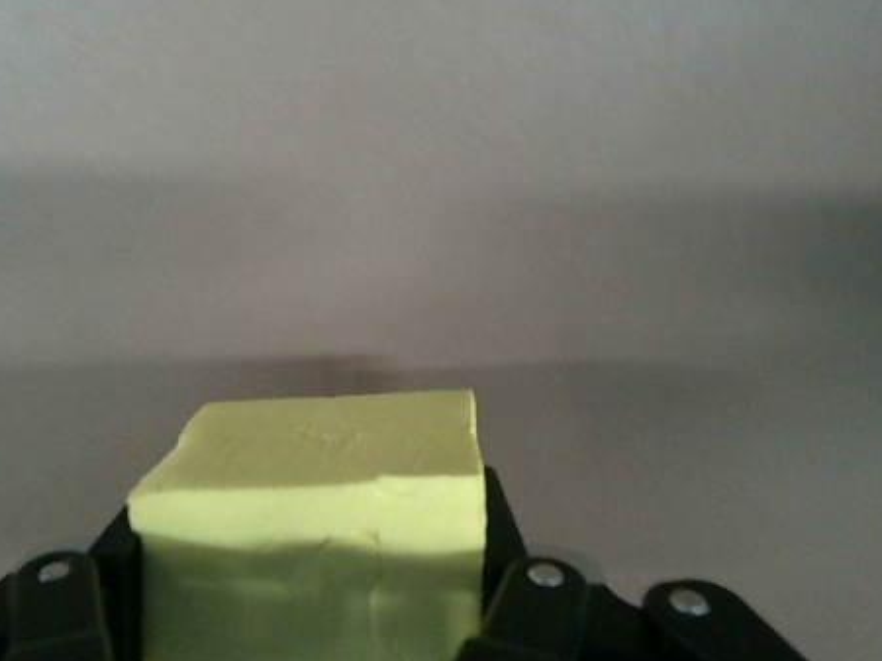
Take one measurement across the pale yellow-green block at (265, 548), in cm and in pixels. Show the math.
Actual span ≈ 5.4 cm
Edges: (146, 551), (484, 544)
Apparent span = √((484 − 146)² + (551 − 544)²) = 338 px
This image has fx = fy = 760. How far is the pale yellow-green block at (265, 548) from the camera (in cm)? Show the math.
Distance from the camera = focal length × actual span ÷ apparent span = 760 × 5.4 ÷ 338 = 12.1 cm
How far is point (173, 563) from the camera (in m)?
0.121
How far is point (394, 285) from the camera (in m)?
0.224
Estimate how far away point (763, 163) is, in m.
0.218
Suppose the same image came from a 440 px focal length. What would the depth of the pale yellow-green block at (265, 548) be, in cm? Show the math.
Distance from the camera = focal length × actual span ÷ apparent span = 440 × 5.4 ÷ 338 = 7.0 cm
